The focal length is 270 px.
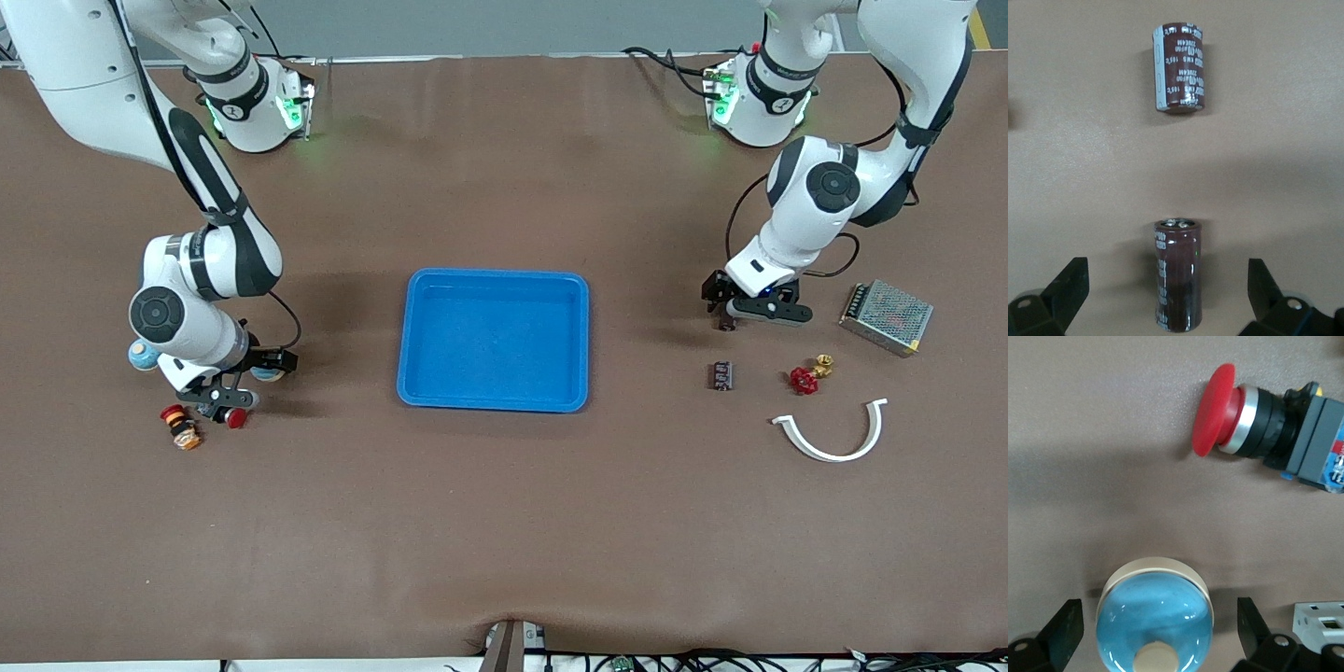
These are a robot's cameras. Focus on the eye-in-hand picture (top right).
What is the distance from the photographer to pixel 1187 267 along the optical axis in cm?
15.7

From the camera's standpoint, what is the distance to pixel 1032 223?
18.5 centimetres

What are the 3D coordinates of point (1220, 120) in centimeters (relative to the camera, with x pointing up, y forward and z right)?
(3.1, 18.0, 3.0)

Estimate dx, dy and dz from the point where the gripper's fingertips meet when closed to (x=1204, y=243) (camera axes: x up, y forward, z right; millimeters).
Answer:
(13, 19, 24)

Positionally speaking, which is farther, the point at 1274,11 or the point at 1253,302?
the point at 1274,11

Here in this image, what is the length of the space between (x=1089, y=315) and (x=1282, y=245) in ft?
0.46

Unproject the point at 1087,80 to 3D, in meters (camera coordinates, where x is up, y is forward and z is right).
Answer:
(0.058, 0.181, -0.058)

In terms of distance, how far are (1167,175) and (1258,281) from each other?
0.09 m

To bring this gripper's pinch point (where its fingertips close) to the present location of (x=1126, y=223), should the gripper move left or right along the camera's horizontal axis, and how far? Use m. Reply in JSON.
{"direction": "left", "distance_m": 0.029}

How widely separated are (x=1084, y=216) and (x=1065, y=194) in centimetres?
2.0

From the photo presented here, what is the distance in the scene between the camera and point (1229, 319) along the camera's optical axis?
0.18 meters

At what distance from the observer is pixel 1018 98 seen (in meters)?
0.18

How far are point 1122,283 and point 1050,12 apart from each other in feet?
0.61

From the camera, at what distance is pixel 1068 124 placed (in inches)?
7.18

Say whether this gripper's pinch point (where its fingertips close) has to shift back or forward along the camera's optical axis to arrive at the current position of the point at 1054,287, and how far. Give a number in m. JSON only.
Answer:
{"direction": "back", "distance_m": 0.045}

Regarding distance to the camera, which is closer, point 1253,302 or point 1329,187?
point 1253,302

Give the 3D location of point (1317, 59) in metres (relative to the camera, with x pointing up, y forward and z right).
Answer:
(0.072, 0.177, 0.094)

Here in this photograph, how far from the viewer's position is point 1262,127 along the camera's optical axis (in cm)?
17.9

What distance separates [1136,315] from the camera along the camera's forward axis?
0.610ft

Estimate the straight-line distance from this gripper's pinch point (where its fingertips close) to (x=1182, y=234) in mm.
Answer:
28

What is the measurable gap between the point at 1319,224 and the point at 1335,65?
107mm

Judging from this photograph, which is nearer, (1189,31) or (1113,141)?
(1189,31)

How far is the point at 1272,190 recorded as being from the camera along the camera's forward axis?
0.18 meters

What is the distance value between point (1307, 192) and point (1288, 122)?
0.05 metres

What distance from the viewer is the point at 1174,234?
0.16 metres
